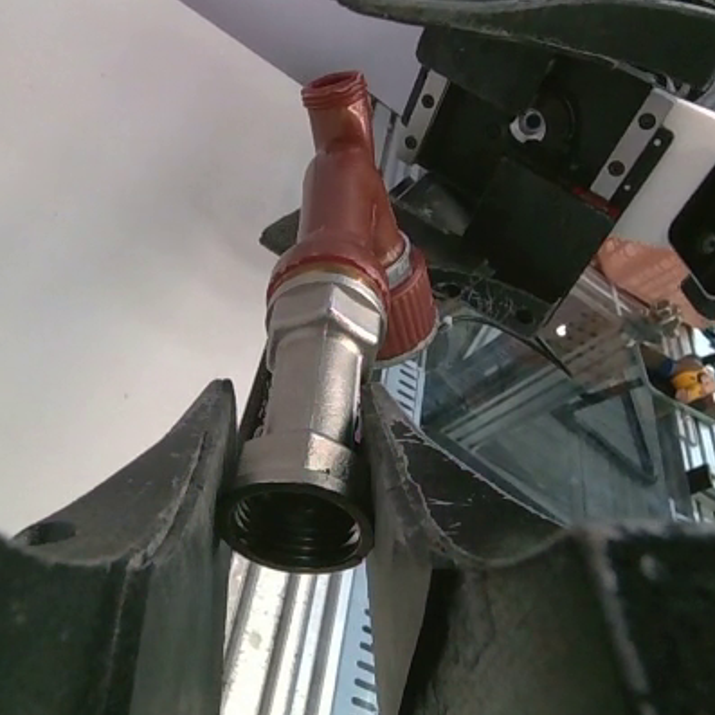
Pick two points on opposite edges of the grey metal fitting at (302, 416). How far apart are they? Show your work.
True span ~ 5.8 cm
Endpoints: (293, 571), (311, 273)
Span in pixels = sqrt((311 - 293)**2 + (571 - 273)**2) = 299 px
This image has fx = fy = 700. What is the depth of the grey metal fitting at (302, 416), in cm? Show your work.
Distance from the camera = focal length * true span / span in pixels = 700 * 5.8 / 299 = 13.6 cm
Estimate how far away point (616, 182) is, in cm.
26.4
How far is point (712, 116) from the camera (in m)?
0.249
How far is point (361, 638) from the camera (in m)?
0.459
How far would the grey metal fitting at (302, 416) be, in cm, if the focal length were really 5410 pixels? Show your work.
Distance from the camera = focal length * true span / span in pixels = 5410 * 5.8 / 299 = 104.9 cm
